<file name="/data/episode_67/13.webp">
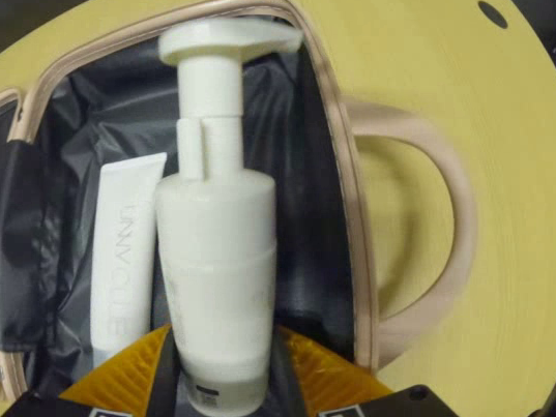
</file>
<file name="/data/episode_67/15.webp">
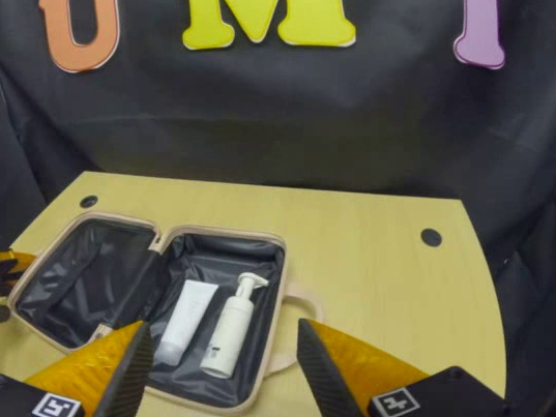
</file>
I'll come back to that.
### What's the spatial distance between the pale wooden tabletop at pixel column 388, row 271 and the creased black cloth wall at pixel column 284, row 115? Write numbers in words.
forty-one centimetres

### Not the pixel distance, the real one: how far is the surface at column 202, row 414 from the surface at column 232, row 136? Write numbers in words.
sixty-two centimetres

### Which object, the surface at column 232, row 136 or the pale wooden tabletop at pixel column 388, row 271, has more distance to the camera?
the surface at column 232, row 136

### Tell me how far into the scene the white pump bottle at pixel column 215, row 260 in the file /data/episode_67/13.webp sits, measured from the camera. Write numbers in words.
ten centimetres

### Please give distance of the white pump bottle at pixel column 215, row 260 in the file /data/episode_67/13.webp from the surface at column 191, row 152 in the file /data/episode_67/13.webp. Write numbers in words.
four centimetres

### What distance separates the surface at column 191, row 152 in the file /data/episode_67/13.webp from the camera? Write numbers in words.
nine centimetres

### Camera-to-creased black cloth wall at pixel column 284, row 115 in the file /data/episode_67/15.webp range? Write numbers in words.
seventy centimetres

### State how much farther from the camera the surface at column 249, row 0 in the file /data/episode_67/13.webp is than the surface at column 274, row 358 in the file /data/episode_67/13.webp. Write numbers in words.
five centimetres

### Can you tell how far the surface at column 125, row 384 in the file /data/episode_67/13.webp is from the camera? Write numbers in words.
nine centimetres

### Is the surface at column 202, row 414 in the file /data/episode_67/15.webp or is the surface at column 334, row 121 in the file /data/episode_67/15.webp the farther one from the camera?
the surface at column 334, row 121 in the file /data/episode_67/15.webp

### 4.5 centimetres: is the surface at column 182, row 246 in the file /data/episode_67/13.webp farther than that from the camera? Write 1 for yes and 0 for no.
1

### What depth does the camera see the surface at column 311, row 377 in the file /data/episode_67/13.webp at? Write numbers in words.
eleven centimetres

